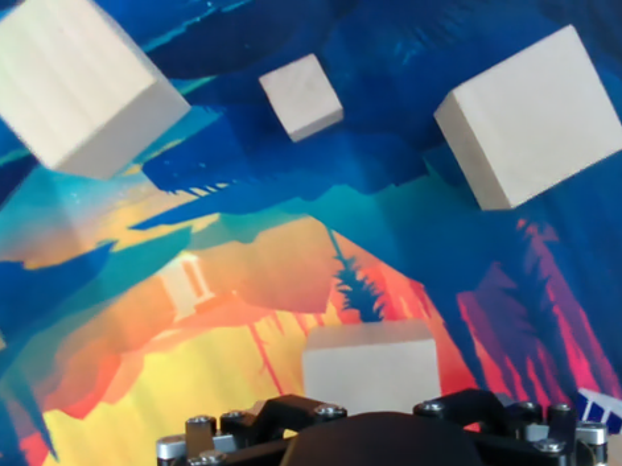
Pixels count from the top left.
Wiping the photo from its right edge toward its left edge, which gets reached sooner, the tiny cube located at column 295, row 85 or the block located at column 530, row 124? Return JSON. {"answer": "the block"}
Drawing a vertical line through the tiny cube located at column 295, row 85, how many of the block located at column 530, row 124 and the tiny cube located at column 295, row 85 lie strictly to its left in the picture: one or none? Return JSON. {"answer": "none"}
